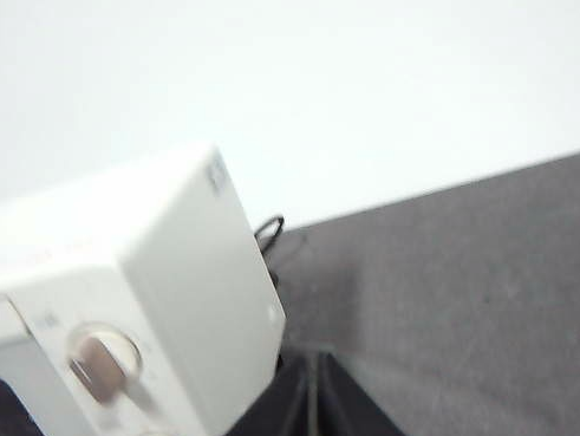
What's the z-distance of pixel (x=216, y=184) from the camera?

Looks like 410 mm.

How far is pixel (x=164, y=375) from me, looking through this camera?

Its depth is about 282 mm.

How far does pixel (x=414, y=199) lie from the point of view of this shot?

751 mm, roughly.

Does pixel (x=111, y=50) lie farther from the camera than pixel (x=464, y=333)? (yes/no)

yes

